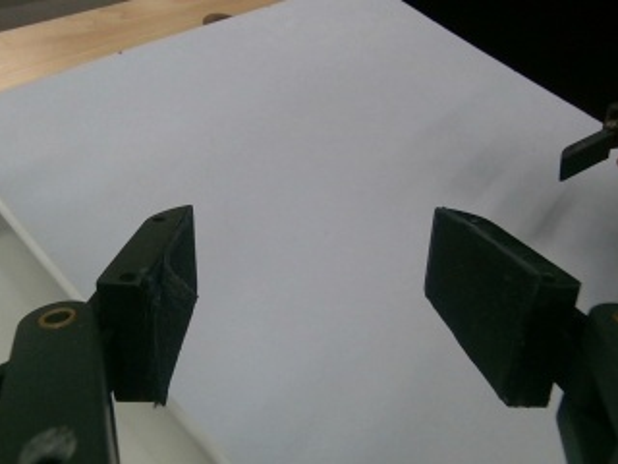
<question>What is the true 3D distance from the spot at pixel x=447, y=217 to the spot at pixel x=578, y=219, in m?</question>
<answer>0.376</answer>
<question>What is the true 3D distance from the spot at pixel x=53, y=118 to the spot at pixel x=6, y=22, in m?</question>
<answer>1.471</answer>
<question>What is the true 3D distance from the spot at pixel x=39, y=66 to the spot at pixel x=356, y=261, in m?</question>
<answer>0.327</answer>
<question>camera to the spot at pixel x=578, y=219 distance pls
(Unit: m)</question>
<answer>0.408</answer>
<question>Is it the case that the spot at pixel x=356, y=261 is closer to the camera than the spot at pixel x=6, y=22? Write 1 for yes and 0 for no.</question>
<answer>1</answer>
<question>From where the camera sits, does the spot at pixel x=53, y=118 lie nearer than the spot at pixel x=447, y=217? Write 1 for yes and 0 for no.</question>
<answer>0</answer>
